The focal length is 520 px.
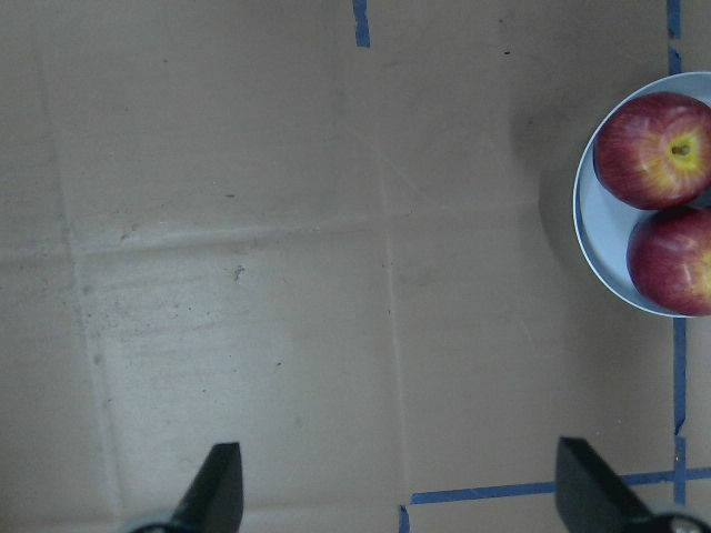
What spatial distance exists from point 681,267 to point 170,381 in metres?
0.39

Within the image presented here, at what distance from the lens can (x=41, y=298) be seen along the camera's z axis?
0.42 m

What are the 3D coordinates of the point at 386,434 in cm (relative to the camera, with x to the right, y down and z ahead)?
(2.4, 13.9, 43.2)

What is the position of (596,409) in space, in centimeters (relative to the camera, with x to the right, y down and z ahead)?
(19.9, 11.7, 42.9)

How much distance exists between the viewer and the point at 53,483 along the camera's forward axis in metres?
0.44

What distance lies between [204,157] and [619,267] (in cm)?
33.4

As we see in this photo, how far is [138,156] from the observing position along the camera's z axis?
40.2 cm

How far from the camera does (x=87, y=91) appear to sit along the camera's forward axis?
396 mm

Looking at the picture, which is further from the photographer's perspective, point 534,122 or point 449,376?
point 449,376

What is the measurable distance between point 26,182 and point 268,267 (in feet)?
0.66

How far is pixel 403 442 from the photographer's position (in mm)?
432

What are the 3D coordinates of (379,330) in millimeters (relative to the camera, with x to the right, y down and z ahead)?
(18, 51, 420)

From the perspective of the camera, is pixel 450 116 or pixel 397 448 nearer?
pixel 450 116

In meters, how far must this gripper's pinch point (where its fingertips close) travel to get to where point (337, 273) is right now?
0.26

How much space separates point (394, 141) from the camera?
400 mm

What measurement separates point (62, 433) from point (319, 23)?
0.39 meters

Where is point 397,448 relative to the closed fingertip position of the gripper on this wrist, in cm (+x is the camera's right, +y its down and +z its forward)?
(2.2, 9.3, 27.3)

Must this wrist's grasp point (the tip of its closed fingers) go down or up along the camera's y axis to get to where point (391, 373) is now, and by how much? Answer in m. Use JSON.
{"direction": "down", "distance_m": 0.029}

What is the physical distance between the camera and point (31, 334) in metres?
0.42

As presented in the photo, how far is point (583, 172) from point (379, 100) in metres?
0.17

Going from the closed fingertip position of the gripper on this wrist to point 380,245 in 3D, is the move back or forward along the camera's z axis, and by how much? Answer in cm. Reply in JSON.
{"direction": "forward", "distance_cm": 25.1}

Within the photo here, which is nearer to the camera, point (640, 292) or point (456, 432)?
point (640, 292)

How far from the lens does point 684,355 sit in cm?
42.2

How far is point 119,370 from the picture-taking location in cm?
42.5

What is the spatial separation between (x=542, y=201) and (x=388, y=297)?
0.14m
